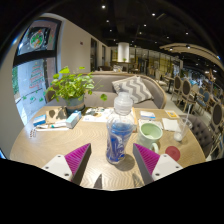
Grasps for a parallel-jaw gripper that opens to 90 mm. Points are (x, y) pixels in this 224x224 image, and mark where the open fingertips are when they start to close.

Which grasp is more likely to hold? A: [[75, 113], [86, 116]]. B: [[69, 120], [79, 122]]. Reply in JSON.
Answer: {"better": "B", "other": "off_balance"}

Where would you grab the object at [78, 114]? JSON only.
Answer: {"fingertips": [[63, 125], [78, 124]]}

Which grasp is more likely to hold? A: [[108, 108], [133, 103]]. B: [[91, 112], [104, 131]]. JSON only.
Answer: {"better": "A", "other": "misses"}

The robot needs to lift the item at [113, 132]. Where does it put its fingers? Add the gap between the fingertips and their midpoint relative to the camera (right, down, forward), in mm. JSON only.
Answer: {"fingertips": [[106, 109], [136, 103]], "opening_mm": 81, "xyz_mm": [23, -12, 194]}

